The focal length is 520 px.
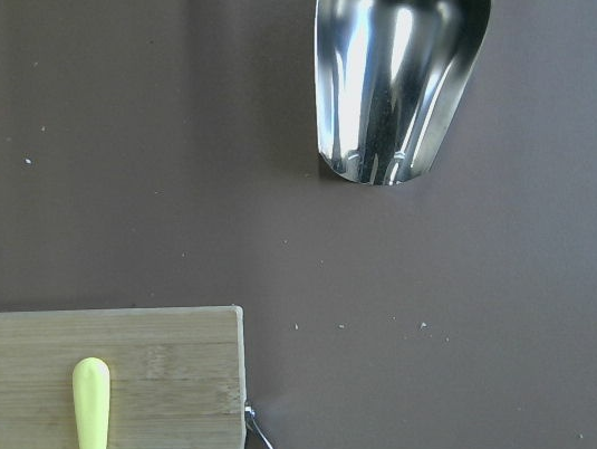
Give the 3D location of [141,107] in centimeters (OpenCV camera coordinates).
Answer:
(-10.3, -7.6, 33.6)

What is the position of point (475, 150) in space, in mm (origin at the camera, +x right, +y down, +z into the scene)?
(112, -47, 329)

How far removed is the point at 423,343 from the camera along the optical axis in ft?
1.086

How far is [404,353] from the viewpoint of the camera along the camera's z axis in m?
0.331

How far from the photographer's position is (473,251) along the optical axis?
12.98 inches

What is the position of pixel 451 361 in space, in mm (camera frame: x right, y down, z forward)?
(98, 87, 331)

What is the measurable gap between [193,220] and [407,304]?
0.148m

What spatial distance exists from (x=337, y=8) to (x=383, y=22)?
3.0 cm

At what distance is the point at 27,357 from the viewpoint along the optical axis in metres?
0.321

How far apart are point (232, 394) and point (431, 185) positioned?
181 mm

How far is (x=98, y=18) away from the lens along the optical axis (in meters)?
0.336

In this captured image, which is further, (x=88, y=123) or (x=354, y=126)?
(x=88, y=123)

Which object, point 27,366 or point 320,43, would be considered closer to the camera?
point 320,43

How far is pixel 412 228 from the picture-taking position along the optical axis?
1.085ft

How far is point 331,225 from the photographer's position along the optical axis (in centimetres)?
33.2

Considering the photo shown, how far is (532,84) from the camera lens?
32.8cm

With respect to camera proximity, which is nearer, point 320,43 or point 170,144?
point 320,43

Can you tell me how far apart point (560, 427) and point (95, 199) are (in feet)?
1.095

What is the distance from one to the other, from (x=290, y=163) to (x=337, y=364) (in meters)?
0.133

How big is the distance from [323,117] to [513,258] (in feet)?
0.492

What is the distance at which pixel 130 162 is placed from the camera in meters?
0.336
